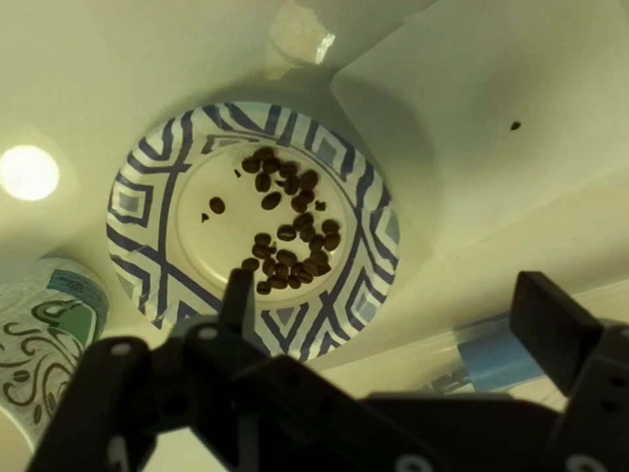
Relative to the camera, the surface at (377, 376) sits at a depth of 33 centimeters.
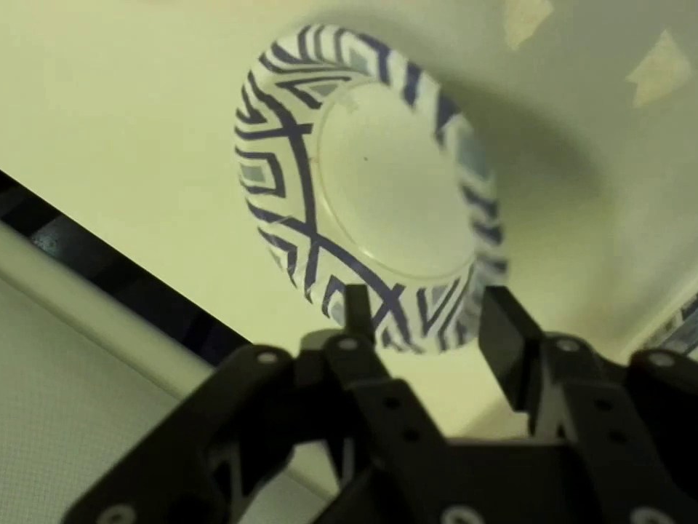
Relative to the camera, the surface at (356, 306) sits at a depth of 15 centimeters.
